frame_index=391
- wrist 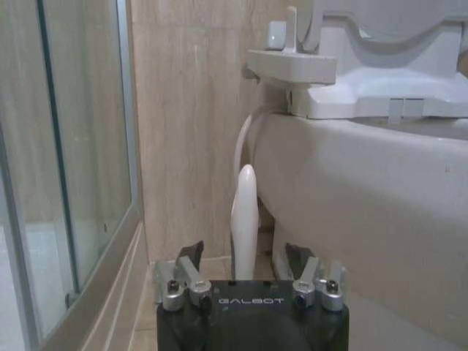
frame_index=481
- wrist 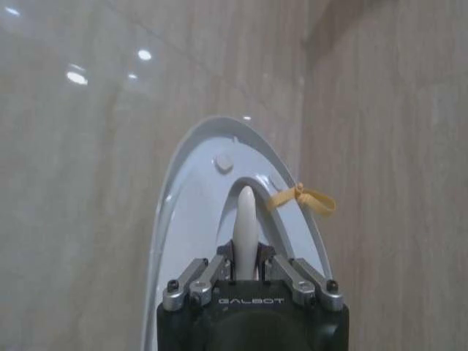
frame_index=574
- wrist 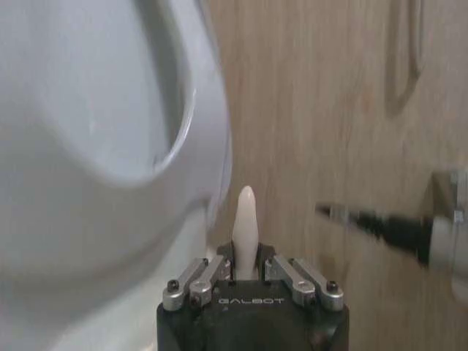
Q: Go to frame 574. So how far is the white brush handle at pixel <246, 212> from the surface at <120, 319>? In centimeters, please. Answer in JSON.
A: {"estimate_cm": 18.0}
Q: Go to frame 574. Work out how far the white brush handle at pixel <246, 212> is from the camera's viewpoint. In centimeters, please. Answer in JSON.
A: {"estimate_cm": 20.7}
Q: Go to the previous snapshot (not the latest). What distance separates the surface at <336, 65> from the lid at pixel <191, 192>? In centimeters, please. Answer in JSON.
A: {"estimate_cm": 82.3}
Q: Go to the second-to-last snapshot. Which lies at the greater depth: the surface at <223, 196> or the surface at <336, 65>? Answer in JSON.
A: {"estimate": "surface at <336, 65>"}
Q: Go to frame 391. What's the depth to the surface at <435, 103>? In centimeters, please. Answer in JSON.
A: {"estimate_cm": 47.3}
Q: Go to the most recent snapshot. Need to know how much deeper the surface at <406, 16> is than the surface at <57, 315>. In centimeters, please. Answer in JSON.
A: {"estimate_cm": 30.6}
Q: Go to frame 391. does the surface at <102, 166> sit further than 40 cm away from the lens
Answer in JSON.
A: {"estimate": true}
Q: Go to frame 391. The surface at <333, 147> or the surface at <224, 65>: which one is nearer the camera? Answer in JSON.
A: {"estimate": "surface at <333, 147>"}
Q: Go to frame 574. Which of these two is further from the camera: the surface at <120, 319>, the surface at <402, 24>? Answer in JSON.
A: {"estimate": "surface at <402, 24>"}
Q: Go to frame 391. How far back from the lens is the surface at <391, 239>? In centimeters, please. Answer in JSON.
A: {"estimate_cm": 28.4}
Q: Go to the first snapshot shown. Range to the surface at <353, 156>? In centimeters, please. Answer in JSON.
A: {"estimate_cm": 32.1}
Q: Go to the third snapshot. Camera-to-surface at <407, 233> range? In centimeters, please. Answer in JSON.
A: {"estimate_cm": 41.3}
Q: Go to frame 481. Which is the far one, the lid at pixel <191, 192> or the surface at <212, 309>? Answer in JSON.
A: {"estimate": "lid at pixel <191, 192>"}
